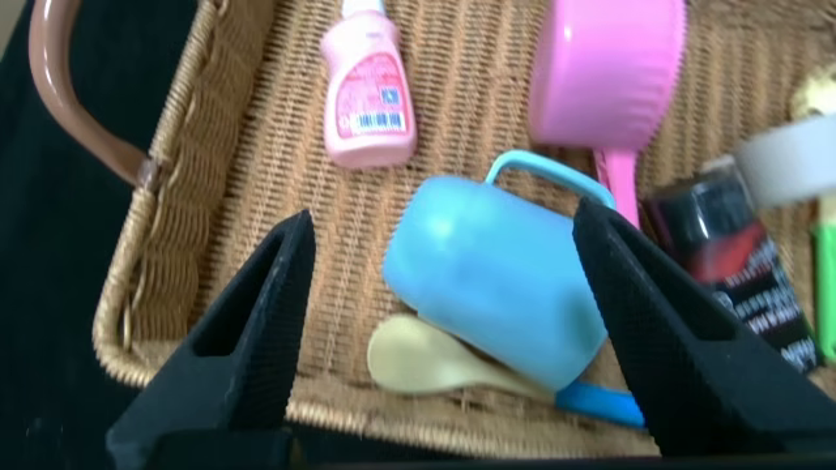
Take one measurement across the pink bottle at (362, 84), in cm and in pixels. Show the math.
Physical size ≈ 4.7 cm
Endpoints: (328, 86), (407, 82)
Size in the image = √((407 − 328)² + (86 − 82)²) = 79 px
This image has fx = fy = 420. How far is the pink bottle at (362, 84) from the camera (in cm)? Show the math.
Distance = focal length × physical size / size in the image = 420 × 4.7 / 79 = 25.0 cm
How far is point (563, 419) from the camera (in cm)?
22.6
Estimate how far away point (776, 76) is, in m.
0.28
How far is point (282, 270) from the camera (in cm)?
9.5
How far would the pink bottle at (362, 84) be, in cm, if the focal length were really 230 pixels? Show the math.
Distance = focal length × physical size / size in the image = 230 × 4.7 / 79 = 13.7 cm
